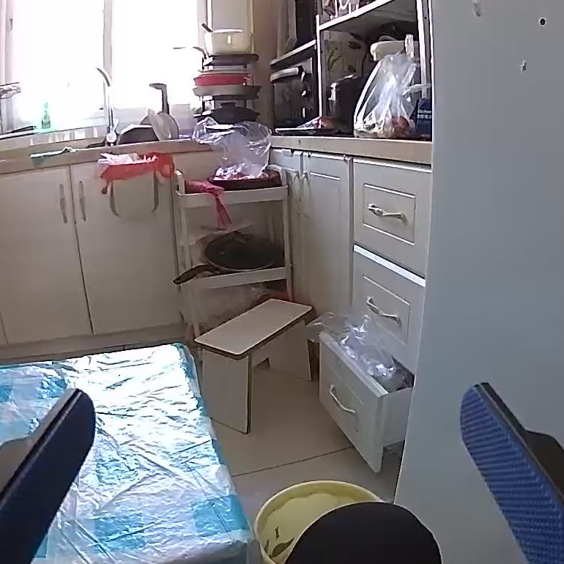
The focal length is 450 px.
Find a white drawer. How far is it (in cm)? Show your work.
Pixel: (390, 194)
Opposite edges: (388, 259), (392, 164)
Span in pixels = √((392 - 388)² + (259 - 164)²) = 95 px
Actual span ≈ 20.8 cm
Depth = focal length · actual span / span in pixels = 450 · 20.8 / 95 = 98.5 cm
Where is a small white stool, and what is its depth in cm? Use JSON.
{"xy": [276, 326], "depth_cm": 130.3}
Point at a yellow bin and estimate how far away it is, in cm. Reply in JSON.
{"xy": [300, 505], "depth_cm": 69.1}
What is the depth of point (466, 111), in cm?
47.9
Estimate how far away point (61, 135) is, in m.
1.895
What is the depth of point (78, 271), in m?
1.585
